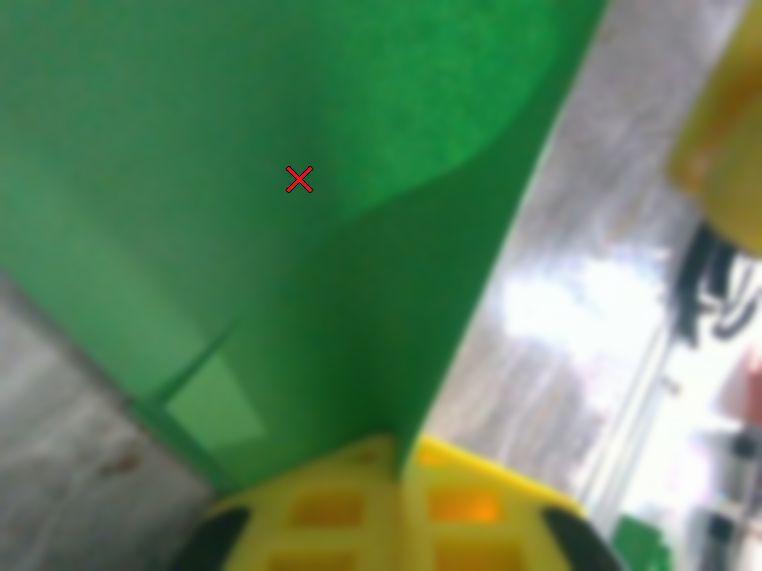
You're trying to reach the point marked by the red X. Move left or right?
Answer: Left, that's it.
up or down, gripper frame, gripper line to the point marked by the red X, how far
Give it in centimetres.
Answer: Around 5.6 cm up, I think.
